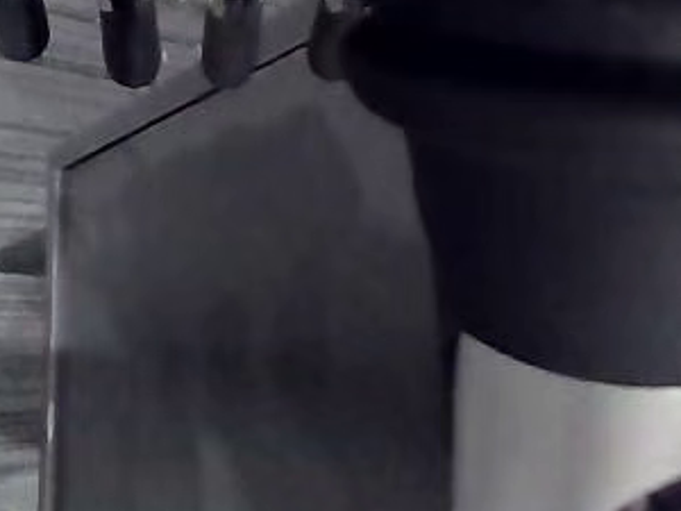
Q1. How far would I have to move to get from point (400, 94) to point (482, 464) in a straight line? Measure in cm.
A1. Roughly 5.1 centimetres.

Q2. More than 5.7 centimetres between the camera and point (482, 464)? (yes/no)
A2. yes

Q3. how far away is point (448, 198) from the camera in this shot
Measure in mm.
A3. Roughly 69 millimetres from the viewpoint.

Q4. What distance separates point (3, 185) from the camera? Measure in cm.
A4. Close to 57.0 centimetres.

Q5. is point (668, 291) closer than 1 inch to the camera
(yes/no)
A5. no

